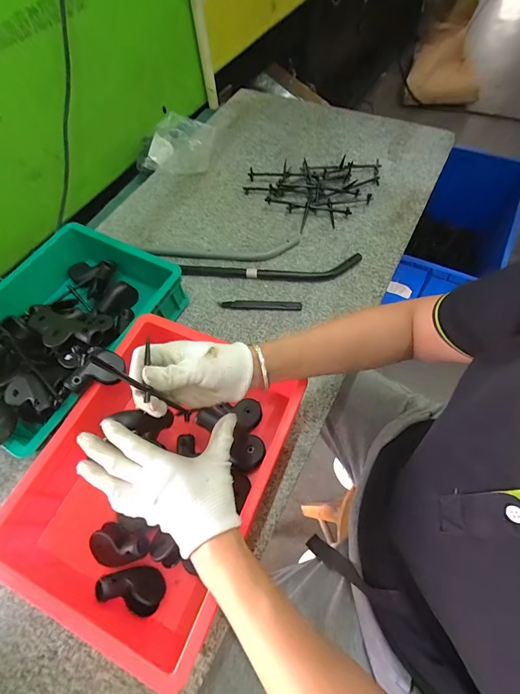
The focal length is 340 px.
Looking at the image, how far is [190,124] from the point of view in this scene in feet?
2.713

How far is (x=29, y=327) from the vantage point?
46.3 cm

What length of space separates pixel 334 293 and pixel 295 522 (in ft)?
2.705

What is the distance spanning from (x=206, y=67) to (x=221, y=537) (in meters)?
1.062

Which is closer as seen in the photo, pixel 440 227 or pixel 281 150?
pixel 281 150

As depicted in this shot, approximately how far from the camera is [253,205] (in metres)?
0.710

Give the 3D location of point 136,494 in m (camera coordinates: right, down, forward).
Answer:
(-0.117, 0.139, 0.317)

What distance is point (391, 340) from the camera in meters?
0.394

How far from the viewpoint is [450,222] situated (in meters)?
1.261

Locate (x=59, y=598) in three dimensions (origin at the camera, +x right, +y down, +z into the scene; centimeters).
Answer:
(-20.3, 25.5, 34.0)

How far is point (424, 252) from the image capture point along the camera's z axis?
4.418 ft

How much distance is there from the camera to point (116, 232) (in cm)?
69.0

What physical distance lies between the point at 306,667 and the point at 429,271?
1.099 m

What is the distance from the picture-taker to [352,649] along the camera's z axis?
0.421 metres

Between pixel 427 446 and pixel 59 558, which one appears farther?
pixel 59 558

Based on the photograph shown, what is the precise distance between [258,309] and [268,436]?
0.727ft

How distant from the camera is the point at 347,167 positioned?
720 mm

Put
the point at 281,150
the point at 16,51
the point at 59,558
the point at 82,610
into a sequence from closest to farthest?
1. the point at 82,610
2. the point at 59,558
3. the point at 16,51
4. the point at 281,150

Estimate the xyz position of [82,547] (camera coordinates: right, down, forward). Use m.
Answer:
(-0.230, 0.259, 0.434)

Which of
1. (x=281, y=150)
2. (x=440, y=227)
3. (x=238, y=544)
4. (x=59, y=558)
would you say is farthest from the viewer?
(x=440, y=227)

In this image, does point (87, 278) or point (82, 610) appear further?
point (87, 278)

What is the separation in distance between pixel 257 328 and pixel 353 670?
429mm

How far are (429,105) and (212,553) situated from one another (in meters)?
2.380
